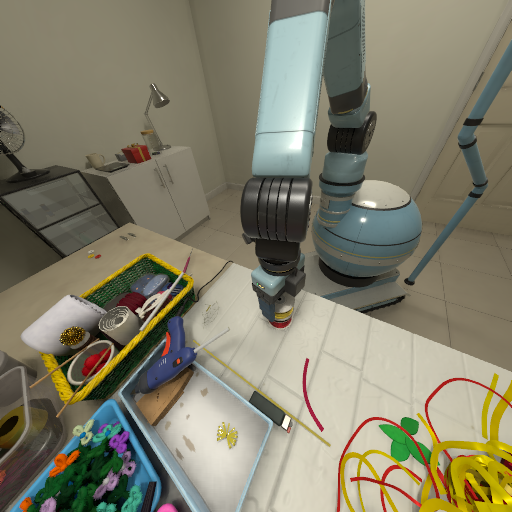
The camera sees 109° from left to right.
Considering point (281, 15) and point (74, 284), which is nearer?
point (281, 15)

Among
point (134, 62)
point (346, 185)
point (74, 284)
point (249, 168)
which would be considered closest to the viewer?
point (74, 284)

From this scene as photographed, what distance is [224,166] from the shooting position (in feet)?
8.944

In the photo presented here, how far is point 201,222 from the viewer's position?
2.200m

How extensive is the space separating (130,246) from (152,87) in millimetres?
1457

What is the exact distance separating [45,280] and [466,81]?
2.564 m

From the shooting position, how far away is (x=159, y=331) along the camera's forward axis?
1.345 ft

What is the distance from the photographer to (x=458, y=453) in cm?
26.4

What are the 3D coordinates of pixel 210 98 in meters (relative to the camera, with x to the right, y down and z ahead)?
(-0.550, -1.905, 2.205)

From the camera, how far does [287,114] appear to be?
0.206 m

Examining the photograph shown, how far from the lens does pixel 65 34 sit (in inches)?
47.23

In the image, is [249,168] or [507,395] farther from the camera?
[249,168]

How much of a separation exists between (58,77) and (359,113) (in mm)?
1934

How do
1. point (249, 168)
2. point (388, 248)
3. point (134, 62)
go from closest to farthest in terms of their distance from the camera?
1. point (388, 248)
2. point (134, 62)
3. point (249, 168)

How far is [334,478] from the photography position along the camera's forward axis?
0.845ft

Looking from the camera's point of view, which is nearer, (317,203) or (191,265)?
(191,265)

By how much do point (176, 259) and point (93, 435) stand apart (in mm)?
442

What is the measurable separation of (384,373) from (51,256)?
2.189 metres

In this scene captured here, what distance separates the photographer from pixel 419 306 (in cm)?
120.8

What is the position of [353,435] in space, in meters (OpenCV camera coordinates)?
(0.153, 0.281, 0.286)

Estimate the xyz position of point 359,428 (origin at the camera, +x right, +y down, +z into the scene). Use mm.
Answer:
(165, 275, 291)

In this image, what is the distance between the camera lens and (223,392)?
1.115ft

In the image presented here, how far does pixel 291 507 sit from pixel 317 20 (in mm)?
593
